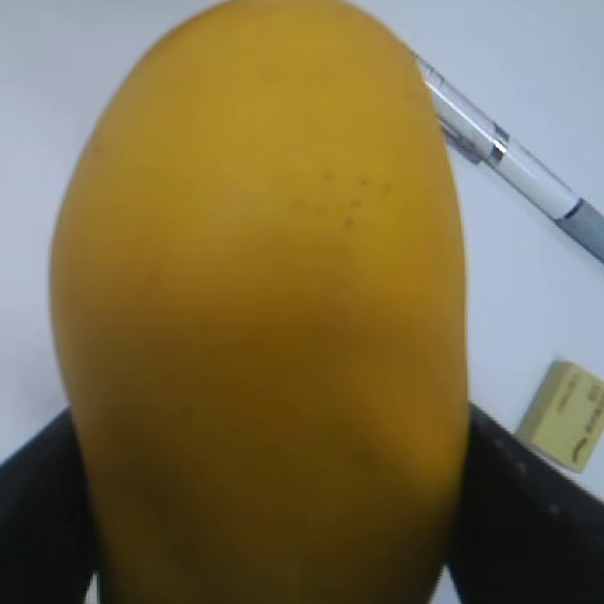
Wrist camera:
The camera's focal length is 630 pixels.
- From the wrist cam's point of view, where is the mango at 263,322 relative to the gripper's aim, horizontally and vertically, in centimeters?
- left 0.2 centimetres, then up 4.2 centimetres
